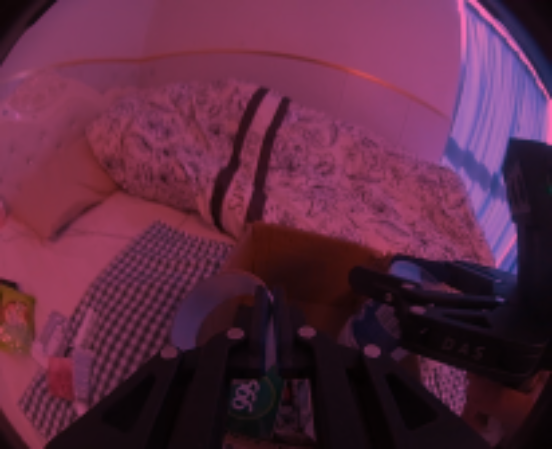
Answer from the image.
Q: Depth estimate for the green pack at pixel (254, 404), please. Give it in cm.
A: It's about 16.7 centimetres away.
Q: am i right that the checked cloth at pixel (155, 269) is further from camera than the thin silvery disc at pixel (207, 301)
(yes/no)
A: Yes.
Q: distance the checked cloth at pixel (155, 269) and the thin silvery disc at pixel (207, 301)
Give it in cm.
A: That's roughly 27.6 centimetres.
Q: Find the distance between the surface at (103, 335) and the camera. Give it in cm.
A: Approximately 23.7 centimetres.
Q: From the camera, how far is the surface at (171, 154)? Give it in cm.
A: That's 48.2 centimetres.
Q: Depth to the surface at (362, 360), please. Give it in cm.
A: Looks like 6.1 centimetres.
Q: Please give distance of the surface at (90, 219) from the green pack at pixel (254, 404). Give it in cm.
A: ~61.3 centimetres
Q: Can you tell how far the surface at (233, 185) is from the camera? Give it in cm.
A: The depth is 46.0 centimetres.
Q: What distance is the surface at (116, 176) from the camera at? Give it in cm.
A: The surface at (116, 176) sits about 53.7 centimetres away.
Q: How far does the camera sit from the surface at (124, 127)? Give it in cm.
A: Around 48.2 centimetres.
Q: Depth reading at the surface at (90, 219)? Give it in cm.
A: Close to 45.4 centimetres.
